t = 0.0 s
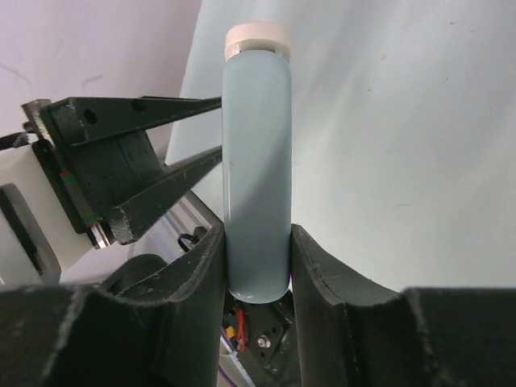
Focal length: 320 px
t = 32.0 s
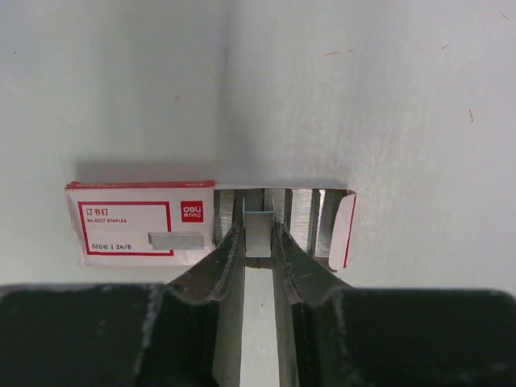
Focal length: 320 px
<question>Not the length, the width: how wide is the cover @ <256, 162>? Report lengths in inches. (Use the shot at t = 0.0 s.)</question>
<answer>~1.1 inches</answer>
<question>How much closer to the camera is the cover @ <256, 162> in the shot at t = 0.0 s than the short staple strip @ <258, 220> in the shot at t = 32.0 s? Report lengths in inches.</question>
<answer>0.8 inches</answer>
